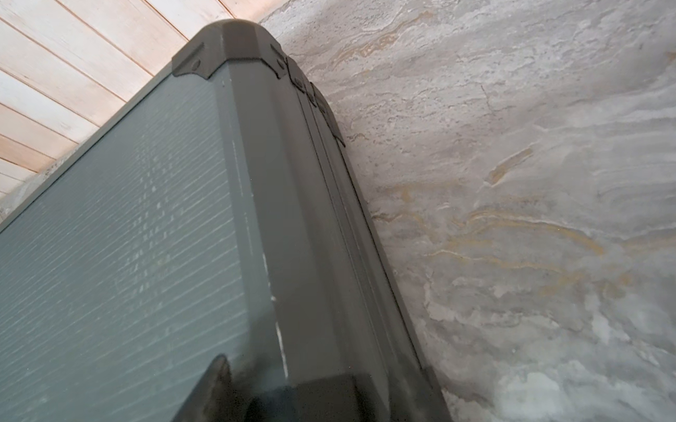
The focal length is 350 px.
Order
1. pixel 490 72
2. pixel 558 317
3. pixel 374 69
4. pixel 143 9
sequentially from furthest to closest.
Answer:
1. pixel 143 9
2. pixel 374 69
3. pixel 490 72
4. pixel 558 317

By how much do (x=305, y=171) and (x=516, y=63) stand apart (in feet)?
0.453

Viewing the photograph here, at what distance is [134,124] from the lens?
0.580ft

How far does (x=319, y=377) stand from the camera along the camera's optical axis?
87 millimetres

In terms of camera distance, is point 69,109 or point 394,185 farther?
point 69,109

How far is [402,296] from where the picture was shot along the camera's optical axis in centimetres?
18.5

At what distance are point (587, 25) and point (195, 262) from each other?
0.688 ft

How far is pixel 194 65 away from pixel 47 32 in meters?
0.358

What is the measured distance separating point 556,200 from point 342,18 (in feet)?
0.647

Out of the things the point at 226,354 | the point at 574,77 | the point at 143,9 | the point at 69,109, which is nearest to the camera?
the point at 226,354

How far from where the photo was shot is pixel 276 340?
0.295 feet

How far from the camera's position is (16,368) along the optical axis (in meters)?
0.164

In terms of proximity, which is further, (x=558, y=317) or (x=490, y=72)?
(x=490, y=72)

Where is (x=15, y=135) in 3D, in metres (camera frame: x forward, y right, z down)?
(0.493, -0.495, -0.108)

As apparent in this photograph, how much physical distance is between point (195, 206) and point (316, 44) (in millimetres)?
196

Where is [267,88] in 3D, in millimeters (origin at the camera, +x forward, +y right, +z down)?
(142, -30, -48)

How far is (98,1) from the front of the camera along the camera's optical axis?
34.2cm

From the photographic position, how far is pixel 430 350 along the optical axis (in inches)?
6.79

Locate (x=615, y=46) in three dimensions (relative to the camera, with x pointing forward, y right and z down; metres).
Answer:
(0.168, 0.130, -0.073)

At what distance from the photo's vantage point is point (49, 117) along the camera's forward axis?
0.468 metres

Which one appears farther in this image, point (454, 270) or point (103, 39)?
point (103, 39)

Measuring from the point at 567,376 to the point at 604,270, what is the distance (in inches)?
1.62

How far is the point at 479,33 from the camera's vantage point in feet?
0.671
